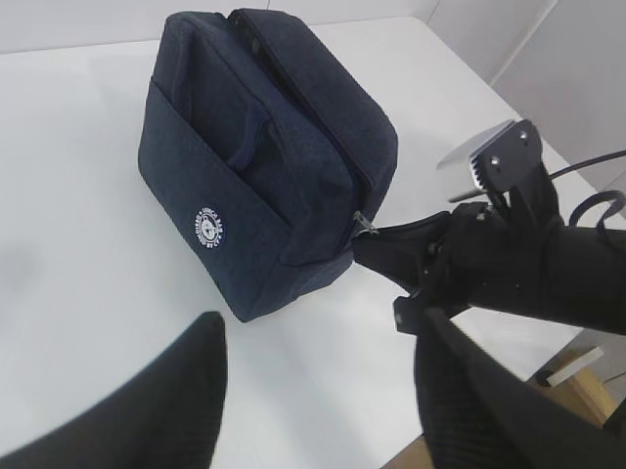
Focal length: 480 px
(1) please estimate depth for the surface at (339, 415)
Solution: 40.0 centimeters
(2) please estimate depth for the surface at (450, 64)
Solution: 80.8 centimeters
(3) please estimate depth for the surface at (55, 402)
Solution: 33.7 centimeters
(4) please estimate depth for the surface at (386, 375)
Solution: 43.6 centimeters
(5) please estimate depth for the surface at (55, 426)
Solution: 32.9 centimeters
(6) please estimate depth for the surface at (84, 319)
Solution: 37.5 centimeters
